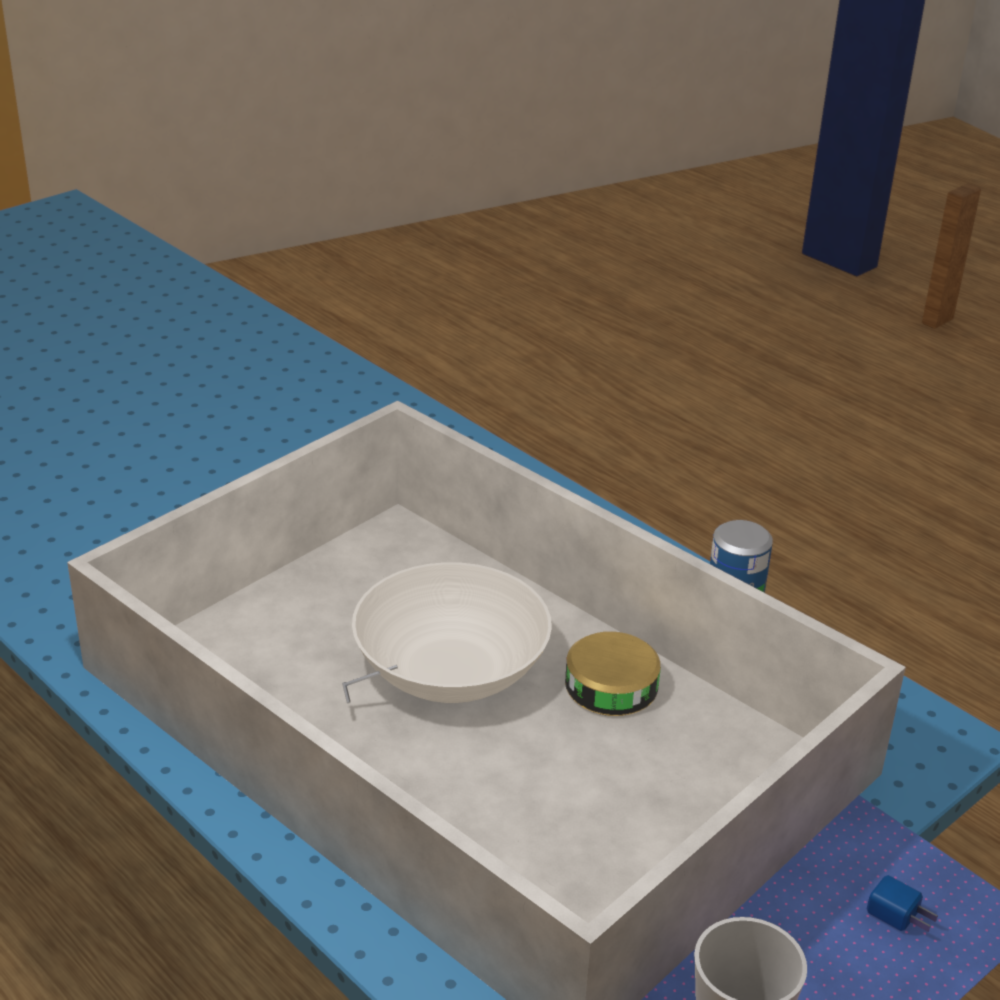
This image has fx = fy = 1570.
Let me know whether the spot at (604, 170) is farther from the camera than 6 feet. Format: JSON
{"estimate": true}
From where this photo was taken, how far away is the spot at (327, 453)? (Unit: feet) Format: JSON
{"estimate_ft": 5.1}
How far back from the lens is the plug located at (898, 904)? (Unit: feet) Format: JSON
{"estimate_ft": 3.9}
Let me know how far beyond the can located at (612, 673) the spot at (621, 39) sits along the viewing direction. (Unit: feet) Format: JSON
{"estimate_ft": 7.8}
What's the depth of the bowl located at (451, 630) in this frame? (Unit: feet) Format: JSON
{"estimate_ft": 4.9}
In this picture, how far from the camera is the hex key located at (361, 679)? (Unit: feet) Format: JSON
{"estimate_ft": 4.5}
